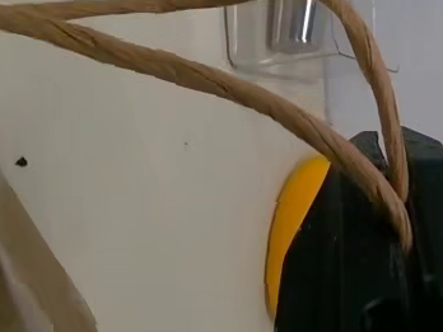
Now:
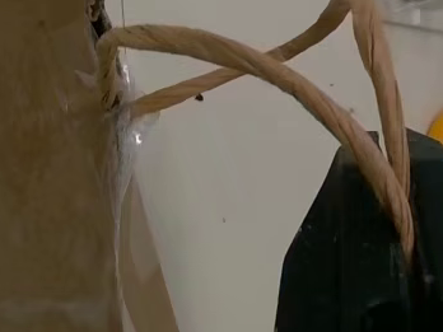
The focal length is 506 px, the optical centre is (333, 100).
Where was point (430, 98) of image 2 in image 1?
[289, 150]
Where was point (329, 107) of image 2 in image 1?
moved
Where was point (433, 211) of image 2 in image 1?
on the gripper
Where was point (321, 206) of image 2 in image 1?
on the gripper
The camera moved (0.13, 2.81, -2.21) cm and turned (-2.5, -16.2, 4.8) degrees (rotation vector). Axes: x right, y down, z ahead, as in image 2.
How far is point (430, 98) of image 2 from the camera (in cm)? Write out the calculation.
In image 1: (289, 150)
Lens distortion: small
With the camera's turn undone = (289, 150) rotated by (2.5, 16.2, -4.8) degrees = (437, 126)
Disparity in y = 126 - 98 = 28 px
Pixels from centre = 126 - 100 = 26 px
Depth = (focal length * move down - pixels from centre * move ahead) / disparity = (506 * 2.81 - 26 * (-2.21)) / 28 = (1421.86 - (-57.46)) / 28 = 1479.32 / 28 = 52.8 cm
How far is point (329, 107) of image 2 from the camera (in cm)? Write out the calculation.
In image 1: it moved, so can't triangulate
Estimated depth: about 7.0 cm
